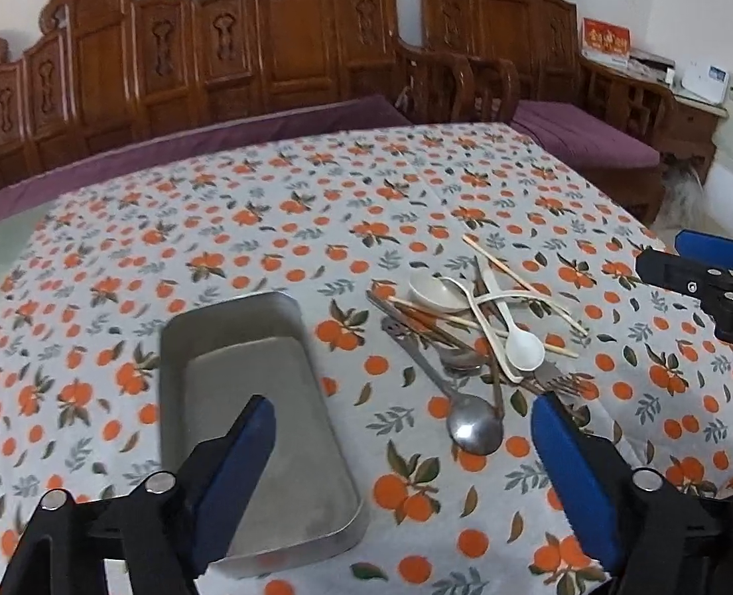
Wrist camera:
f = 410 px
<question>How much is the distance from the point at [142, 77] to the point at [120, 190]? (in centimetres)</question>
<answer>77.2 cm</answer>
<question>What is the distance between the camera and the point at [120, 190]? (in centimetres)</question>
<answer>63.7 cm</answer>
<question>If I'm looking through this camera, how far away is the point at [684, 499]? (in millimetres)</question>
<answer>60 mm</answer>
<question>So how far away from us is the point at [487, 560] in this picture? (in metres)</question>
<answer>0.219 m</answer>
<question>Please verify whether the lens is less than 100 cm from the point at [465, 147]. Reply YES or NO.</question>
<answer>YES</answer>
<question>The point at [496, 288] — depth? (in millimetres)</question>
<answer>402 mm</answer>
